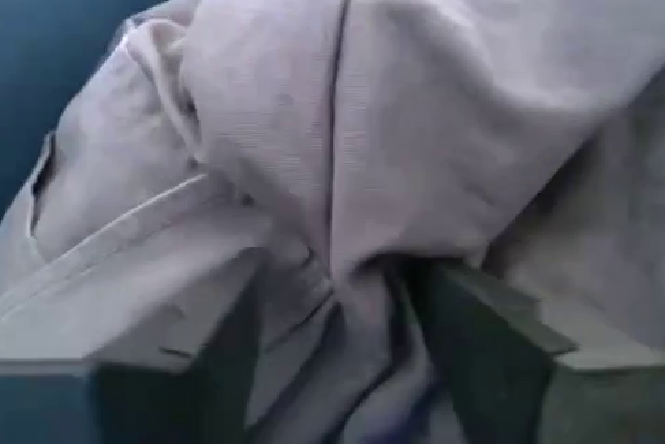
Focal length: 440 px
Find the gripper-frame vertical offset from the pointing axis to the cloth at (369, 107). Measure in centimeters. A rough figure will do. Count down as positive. -4
